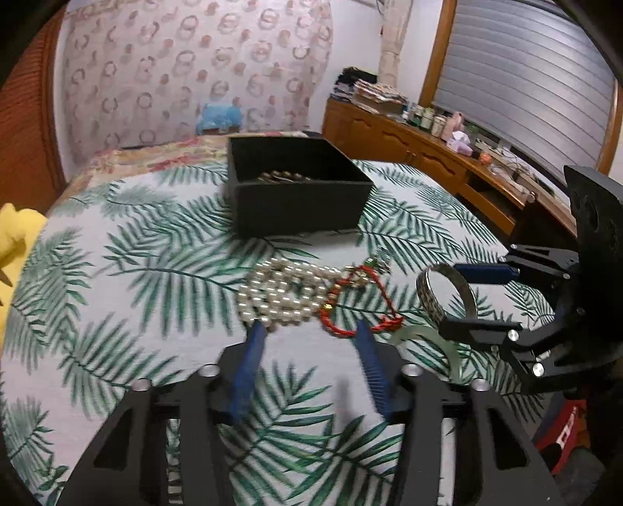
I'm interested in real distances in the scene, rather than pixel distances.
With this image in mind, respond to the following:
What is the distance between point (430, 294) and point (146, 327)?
19.4 cm

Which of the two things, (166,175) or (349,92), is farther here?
(349,92)

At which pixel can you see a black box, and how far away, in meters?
(296, 206), 0.203 meters

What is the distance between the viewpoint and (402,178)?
0.395 metres

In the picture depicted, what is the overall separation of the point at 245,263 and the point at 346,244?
0.327ft

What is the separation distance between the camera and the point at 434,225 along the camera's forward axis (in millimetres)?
300

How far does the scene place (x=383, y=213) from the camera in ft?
0.947

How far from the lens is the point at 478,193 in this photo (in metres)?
0.981

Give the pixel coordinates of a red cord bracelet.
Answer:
(362,311)

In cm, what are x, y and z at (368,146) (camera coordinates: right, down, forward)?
(43.2, -89.3, 162.3)

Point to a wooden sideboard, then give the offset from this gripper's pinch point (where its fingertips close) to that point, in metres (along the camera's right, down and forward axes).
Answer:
(428, 156), offset (0.699, -0.680, 1.063)

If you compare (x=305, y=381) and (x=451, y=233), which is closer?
(x=305, y=381)

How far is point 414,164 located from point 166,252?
1490 millimetres

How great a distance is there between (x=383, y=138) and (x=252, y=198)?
1.631 meters

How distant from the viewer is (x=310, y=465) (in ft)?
0.326

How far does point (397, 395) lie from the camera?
0.228 feet

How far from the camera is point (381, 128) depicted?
57.31 inches

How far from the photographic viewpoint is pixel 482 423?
4.6cm

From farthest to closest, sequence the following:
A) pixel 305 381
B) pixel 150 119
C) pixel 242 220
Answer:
pixel 150 119
pixel 242 220
pixel 305 381

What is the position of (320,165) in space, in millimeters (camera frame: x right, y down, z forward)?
(12, -133, 301)
